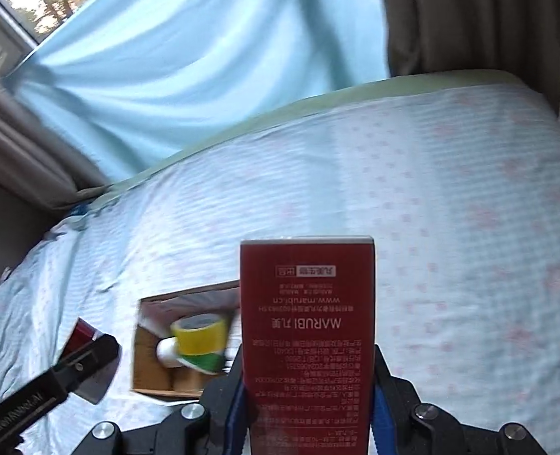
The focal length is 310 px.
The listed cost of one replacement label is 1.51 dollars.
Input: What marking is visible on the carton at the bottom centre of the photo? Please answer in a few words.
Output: Upside-down printed text
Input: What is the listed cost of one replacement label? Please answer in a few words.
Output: 1.51 dollars
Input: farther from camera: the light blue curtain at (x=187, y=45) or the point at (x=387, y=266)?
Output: the light blue curtain at (x=187, y=45)
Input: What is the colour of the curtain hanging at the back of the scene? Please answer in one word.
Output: Blue
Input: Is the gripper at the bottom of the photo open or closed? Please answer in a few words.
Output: Closed around a carton
